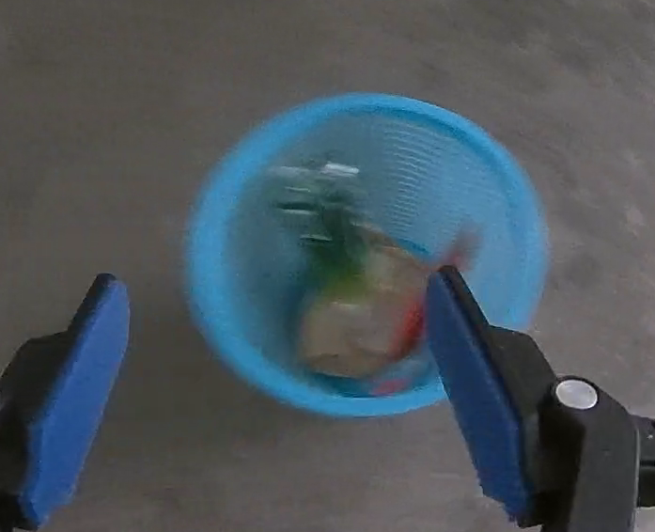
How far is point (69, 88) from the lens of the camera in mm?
781

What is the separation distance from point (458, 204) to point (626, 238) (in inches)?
9.94

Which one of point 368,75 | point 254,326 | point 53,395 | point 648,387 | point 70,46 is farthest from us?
point 70,46

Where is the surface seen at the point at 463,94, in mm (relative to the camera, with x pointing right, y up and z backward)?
(172, 206, -684)

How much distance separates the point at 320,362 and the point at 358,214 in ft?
0.528

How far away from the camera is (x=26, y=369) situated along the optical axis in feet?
0.287

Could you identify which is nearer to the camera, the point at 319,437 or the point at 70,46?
the point at 319,437

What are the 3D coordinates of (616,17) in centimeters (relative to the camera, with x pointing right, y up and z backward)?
(42.4, 32.9, -70.0)

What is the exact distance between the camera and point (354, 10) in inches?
29.98

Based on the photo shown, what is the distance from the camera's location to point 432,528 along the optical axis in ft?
1.684

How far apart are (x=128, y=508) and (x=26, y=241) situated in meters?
0.370

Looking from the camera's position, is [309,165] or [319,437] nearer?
[309,165]

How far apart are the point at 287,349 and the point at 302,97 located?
1.136ft

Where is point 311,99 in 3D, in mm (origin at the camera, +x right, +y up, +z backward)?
(-19, 210, -713)

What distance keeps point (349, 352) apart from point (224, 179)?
0.206 metres

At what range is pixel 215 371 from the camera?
599 millimetres

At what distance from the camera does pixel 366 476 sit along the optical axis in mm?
541

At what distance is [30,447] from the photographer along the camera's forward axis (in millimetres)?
73

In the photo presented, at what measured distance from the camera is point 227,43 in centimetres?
76.7

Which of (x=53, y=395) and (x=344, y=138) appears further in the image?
(x=344, y=138)

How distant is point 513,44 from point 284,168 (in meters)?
0.429

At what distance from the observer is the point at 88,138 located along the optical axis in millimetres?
739

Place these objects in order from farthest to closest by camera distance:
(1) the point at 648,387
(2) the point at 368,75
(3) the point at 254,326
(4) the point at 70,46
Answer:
(4) the point at 70,46 → (2) the point at 368,75 → (1) the point at 648,387 → (3) the point at 254,326
